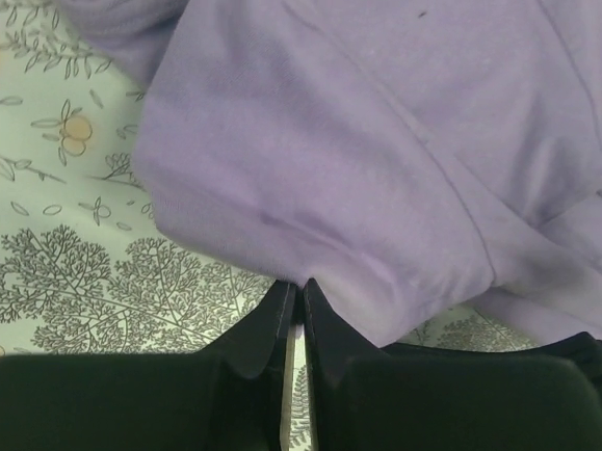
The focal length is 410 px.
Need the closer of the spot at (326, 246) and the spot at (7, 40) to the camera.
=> The spot at (7, 40).
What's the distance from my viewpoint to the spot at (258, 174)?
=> 17.8 cm.
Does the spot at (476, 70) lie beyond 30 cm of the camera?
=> No.
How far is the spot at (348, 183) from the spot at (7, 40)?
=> 14.5 cm.
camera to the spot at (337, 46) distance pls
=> 16.9 cm.
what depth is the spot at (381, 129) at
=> 18.3 cm.
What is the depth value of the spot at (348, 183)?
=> 19.2 cm.
